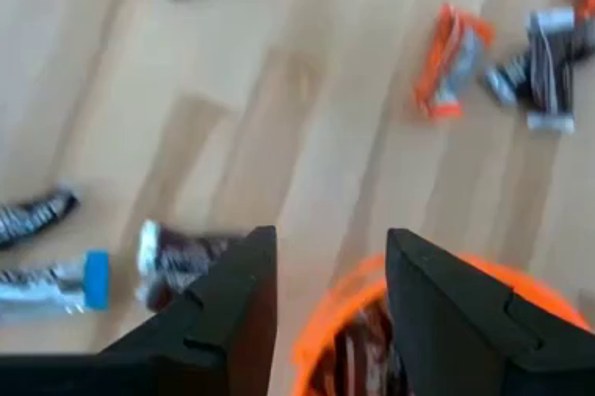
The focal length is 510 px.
### fingertips to the dark bar at (7, 227) under 410 mm?
yes

### Is the blue-and-white bar at (32, 288) left or right of the robot hand?
left

### The blue-and-white bar at (32, 288): how far above or below the gripper axis, as the wrist camera sees it in mm?
108 down

### How far is it, along the gripper's heading, from the fingertips to the blue-and-white bar at (32, 288) in mm?
144

